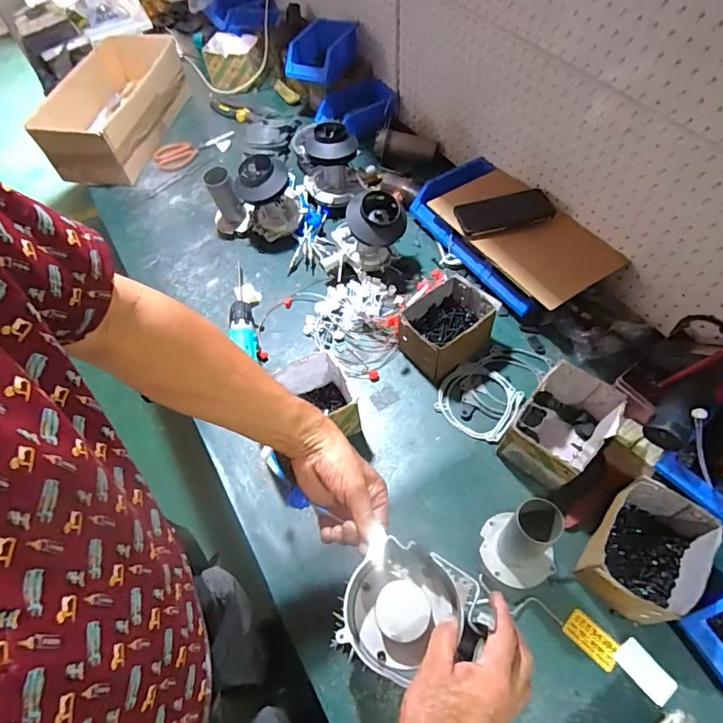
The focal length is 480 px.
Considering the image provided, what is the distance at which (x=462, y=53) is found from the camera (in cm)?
92.4

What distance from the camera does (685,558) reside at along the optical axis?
2.019ft

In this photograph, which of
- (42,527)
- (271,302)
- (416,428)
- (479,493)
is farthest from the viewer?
(271,302)

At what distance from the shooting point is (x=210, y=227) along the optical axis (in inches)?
41.30

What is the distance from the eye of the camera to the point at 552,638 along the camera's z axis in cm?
59.8

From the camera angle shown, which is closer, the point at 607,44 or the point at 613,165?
the point at 607,44

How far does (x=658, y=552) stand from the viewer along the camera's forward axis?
0.627 metres

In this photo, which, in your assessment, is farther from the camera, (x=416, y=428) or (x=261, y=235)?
(x=261, y=235)

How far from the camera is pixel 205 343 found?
43.8 cm

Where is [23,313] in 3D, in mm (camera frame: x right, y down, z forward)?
(-187, -27, 263)

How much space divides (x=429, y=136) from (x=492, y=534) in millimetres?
892

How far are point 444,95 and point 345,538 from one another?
3.162ft

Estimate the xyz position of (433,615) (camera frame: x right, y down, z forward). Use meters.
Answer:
(0.069, 0.246, 0.460)

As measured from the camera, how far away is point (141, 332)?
40.1 centimetres

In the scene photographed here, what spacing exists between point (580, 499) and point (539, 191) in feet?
1.853

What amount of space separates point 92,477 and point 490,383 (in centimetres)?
63.5

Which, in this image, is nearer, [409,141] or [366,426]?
[366,426]

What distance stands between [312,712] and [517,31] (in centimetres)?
150.1

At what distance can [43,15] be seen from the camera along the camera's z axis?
4.592 feet

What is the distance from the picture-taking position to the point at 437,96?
1064 mm

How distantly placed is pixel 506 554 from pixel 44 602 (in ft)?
1.693

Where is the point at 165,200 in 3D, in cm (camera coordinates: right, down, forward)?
(-45.6, -37.4, 110.6)

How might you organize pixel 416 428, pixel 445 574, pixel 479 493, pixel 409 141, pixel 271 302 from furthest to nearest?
pixel 409 141 → pixel 271 302 → pixel 416 428 → pixel 479 493 → pixel 445 574
